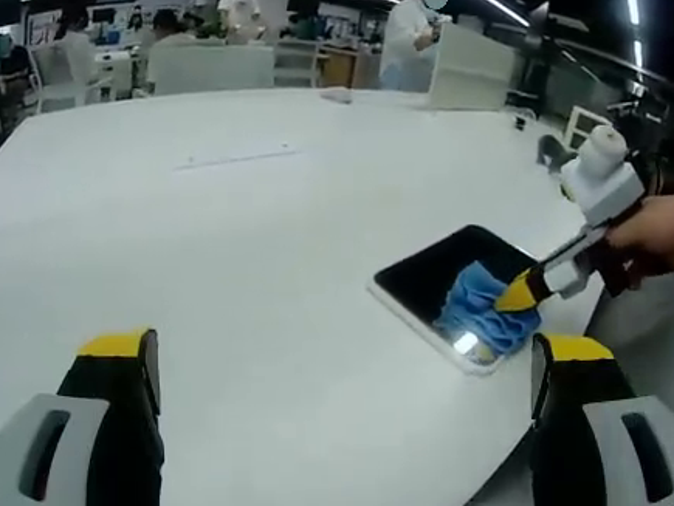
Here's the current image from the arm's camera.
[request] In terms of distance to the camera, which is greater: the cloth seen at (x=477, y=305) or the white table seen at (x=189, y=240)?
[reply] the white table
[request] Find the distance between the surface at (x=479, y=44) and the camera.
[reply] approx. 45.6 in
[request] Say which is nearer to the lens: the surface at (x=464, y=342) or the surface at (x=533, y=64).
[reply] the surface at (x=464, y=342)
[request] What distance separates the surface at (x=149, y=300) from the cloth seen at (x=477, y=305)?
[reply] approx. 13.2 in
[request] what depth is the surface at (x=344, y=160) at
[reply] approx. 25.7 in
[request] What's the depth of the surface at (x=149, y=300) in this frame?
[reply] approx. 11.7 in
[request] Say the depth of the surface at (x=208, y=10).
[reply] approx. 174.3 in
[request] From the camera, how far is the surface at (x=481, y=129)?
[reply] approx. 43.9 in
